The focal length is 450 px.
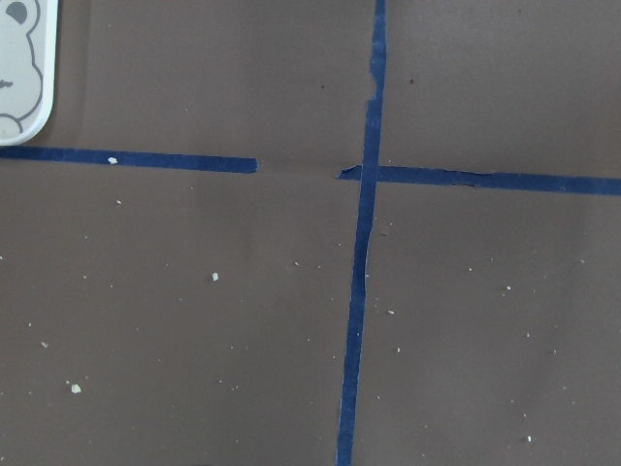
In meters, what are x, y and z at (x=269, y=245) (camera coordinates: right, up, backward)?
(-0.027, -0.009, -0.289)

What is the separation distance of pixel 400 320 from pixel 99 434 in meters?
0.22

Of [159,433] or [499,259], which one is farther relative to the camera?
[159,433]

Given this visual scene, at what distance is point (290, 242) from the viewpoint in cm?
28.7

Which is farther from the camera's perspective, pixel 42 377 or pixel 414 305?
pixel 42 377

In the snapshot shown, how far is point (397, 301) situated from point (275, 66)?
0.550 ft

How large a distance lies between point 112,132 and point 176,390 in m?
0.18

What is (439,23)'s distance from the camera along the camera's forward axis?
0.27 metres

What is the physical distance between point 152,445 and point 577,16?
14.89 inches

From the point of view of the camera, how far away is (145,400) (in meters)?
0.30

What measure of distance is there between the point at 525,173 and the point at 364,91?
0.355 ft

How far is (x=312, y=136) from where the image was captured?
11.18 inches

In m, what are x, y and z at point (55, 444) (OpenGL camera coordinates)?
(-0.179, -0.149, -0.313)

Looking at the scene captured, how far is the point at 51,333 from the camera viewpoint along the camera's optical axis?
31.3 centimetres

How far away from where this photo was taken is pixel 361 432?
0.923 feet

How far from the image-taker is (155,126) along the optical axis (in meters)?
0.30

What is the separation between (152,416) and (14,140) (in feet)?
0.68

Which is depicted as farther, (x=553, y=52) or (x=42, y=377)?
(x=42, y=377)

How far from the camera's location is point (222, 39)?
0.29 m

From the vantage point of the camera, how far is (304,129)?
28.5 centimetres

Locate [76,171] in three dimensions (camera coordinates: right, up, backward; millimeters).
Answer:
(-162, 41, -309)
